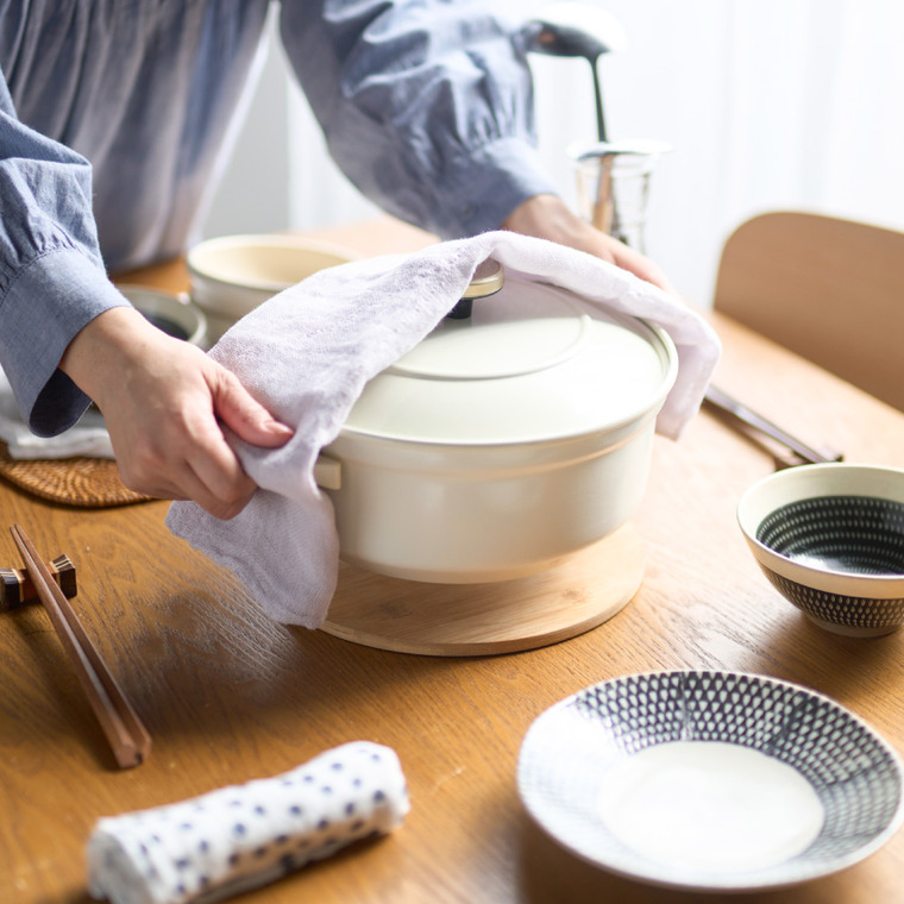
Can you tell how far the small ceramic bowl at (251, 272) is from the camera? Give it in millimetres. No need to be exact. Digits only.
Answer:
1368
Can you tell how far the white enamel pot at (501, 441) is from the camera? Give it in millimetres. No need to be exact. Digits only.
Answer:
890
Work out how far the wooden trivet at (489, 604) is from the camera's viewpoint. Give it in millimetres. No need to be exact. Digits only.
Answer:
1016
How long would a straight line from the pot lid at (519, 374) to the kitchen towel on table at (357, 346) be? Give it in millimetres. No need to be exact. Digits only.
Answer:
97
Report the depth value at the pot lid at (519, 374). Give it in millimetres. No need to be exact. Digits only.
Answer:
928
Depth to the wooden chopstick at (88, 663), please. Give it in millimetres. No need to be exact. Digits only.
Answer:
942
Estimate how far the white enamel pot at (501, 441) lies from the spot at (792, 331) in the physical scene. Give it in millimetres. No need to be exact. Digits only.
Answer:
726
